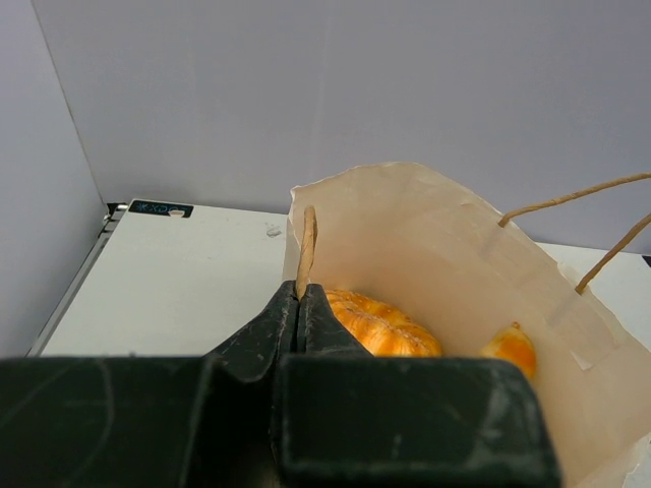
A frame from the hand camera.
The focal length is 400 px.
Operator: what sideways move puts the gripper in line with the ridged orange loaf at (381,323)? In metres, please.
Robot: 0.06 metres right
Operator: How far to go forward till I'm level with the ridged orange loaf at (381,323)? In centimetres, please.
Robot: 9 centimetres
